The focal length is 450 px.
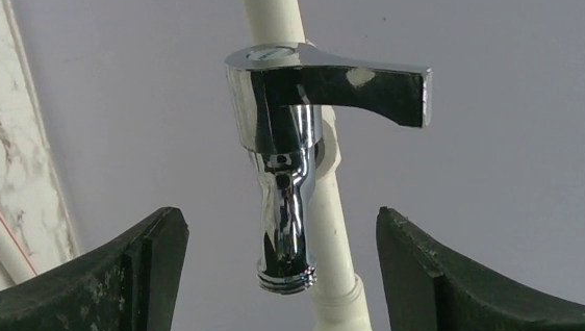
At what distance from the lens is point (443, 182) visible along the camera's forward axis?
1.999 feet

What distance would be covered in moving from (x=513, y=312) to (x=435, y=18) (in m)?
0.568

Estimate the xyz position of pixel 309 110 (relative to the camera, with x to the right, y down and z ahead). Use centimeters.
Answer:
(0.5, -1.6, 13.5)

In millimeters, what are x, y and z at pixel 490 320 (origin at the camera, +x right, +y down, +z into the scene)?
(27, 21, 62)

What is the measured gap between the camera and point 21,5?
2.037 ft

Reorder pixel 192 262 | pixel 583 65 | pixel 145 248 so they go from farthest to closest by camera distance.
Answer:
1. pixel 192 262
2. pixel 583 65
3. pixel 145 248

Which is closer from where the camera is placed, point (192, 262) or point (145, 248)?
point (145, 248)

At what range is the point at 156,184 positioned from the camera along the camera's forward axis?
647mm

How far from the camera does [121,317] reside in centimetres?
9.4

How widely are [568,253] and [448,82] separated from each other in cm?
28.8

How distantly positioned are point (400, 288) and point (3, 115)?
60.1cm

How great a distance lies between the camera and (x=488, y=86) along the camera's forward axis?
578 millimetres

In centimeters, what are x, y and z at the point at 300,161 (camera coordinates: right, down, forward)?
(0.2, -0.1, 14.1)

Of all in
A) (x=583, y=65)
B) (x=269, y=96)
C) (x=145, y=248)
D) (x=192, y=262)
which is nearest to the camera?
(x=145, y=248)

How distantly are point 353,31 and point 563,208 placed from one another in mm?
367

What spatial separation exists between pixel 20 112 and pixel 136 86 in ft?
0.501

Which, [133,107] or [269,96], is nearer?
[269,96]

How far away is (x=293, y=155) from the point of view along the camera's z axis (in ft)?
0.456

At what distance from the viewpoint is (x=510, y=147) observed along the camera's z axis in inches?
23.25

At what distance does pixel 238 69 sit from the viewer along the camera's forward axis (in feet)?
0.433

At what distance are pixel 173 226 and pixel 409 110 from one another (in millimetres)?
73

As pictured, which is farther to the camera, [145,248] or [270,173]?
[270,173]

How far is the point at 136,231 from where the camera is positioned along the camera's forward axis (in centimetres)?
11.7
